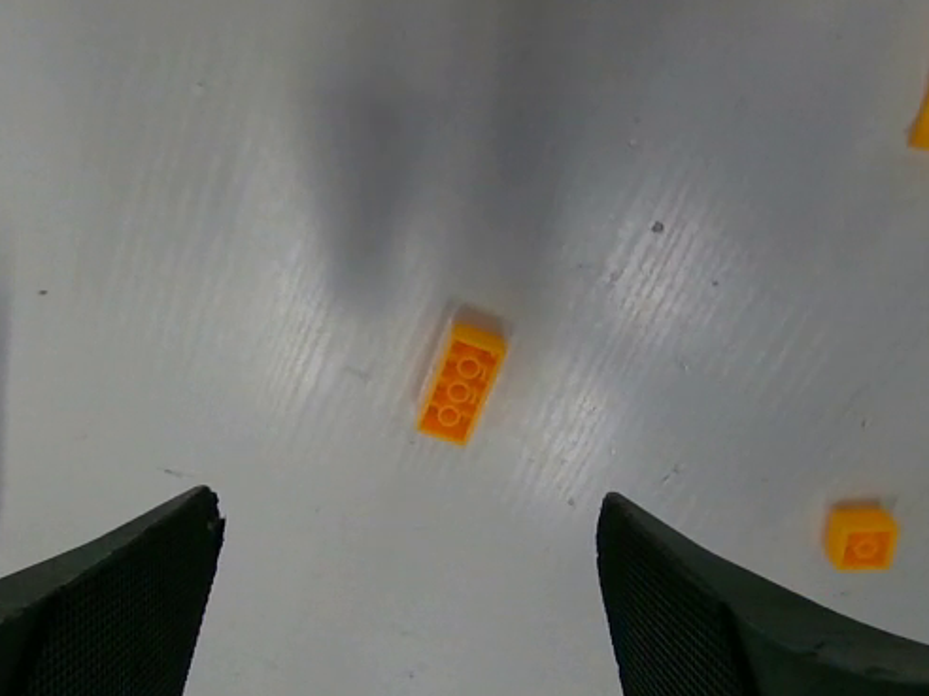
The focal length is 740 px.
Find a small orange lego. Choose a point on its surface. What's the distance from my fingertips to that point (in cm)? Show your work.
Where the fingertips would meet: pixel (404, 503), depth ≈ 14.9 cm
Small orange lego: pixel (861, 532), depth ≈ 22.1 cm
Ahead = object depth - fingertip depth = 22.1 - 14.9 = 7.2 cm
Right of the fingertips ≈ 13.5 cm
Down from the fingertips ≈ 1.8 cm
Distance = √(ahead² + right² + down²) = √(7.2² + 13.5² + 1.8²) = 15.4 cm
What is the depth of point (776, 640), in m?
0.076
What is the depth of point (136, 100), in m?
0.186
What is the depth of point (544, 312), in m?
0.205
